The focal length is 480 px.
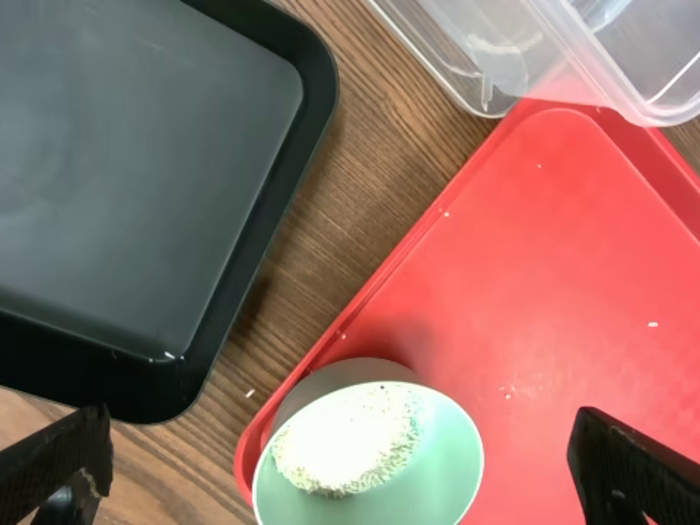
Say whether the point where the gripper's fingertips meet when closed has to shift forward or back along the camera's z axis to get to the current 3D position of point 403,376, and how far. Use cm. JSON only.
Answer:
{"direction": "forward", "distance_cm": 14.7}

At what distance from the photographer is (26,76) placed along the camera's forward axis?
0.646 feet

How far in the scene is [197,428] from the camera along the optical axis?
263mm

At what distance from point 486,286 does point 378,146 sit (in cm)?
10.0

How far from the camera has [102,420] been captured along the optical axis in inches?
3.68

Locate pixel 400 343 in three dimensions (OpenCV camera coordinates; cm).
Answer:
(2.8, 4.6, 26.8)

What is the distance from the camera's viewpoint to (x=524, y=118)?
241mm

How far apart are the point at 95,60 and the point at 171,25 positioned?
1.40 inches

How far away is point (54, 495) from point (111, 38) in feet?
0.61

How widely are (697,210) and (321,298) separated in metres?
0.22

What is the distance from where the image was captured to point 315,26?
21.4 centimetres

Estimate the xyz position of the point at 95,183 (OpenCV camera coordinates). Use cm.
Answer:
(-11.6, -3.6, 21.4)

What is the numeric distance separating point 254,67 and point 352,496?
0.796ft

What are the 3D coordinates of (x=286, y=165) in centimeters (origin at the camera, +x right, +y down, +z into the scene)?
(-2.9, -4.4, 21.7)

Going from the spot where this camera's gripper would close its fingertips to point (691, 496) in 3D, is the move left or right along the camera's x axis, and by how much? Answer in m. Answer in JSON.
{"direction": "right", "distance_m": 0.048}

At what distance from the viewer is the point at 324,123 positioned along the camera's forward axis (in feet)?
0.62

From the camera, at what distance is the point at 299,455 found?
0.26 metres

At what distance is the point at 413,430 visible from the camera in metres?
0.28

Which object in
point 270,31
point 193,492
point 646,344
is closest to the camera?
point 270,31

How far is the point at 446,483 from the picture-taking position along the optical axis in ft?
0.88

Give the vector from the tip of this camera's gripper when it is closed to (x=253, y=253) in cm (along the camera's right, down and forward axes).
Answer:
(-4.2, -3.8, 12.0)

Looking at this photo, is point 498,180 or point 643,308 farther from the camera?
point 643,308

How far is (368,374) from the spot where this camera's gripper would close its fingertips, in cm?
14.3

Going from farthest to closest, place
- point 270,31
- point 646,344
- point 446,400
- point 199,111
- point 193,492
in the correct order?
point 646,344 > point 193,492 > point 446,400 > point 199,111 > point 270,31

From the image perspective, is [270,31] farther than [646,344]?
No

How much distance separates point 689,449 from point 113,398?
0.38 m

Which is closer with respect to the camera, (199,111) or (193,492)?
(199,111)
